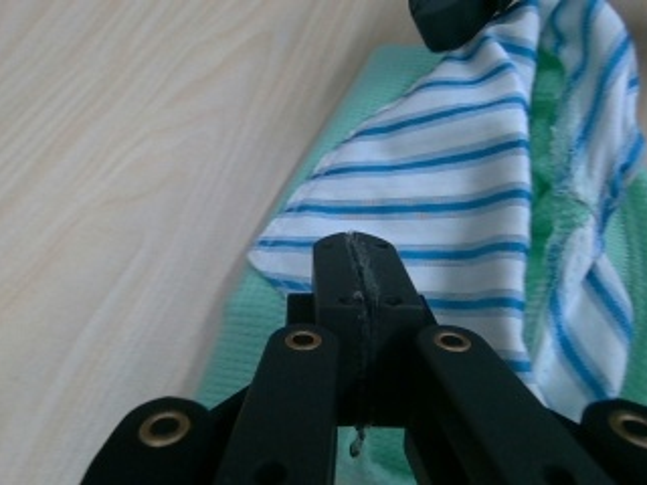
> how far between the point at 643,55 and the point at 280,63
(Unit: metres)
Roughly 0.198 metres in a straight line.
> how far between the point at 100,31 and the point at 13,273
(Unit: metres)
Roughly 0.132 metres in a straight line.
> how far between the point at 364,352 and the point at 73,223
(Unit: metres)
Roughly 0.139 metres in a straight line.
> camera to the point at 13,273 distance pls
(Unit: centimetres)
Roughly 15.6 centimetres.
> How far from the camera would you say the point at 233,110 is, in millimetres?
That's 200 millimetres.
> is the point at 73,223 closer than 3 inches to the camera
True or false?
false
